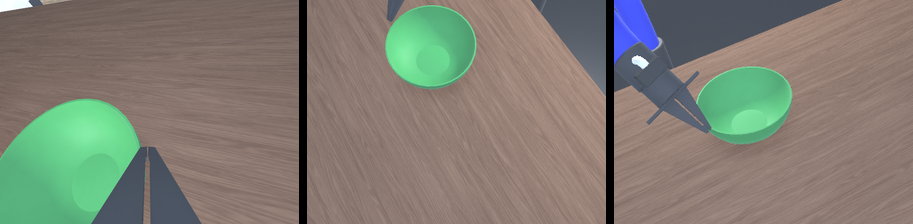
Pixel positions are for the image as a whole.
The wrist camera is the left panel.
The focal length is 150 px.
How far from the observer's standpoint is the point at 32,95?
1.237ft

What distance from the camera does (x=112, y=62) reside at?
13.98 inches

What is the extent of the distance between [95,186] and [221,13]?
435 millimetres

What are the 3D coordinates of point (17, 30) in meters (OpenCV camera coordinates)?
(-0.542, -0.338, 0.605)

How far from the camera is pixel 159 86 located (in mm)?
285

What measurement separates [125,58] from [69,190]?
28.3cm

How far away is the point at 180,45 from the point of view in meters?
0.322

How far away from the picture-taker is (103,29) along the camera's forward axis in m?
0.435

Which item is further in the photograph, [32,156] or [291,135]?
[32,156]

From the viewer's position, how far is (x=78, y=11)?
21.05 inches

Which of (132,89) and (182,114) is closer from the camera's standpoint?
(182,114)

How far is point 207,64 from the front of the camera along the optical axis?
280mm

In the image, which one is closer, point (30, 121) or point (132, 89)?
point (132, 89)

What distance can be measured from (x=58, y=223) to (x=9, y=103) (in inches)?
13.68

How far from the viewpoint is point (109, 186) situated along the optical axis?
0.717 feet

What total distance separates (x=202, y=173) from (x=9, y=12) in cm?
109.9

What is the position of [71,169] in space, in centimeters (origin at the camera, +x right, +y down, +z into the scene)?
(-12.8, 9.4, 24.5)
